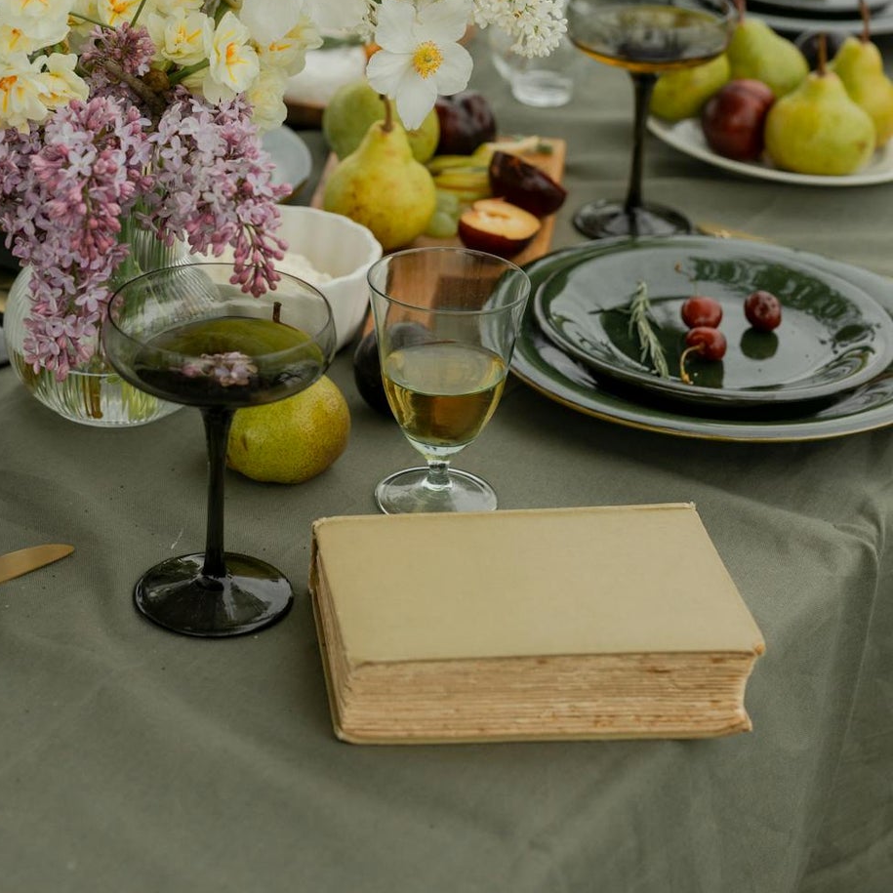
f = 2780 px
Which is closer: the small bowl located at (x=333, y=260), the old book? the old book
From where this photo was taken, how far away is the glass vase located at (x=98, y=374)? 1.38 m
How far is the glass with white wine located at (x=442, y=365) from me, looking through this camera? 1.30 m
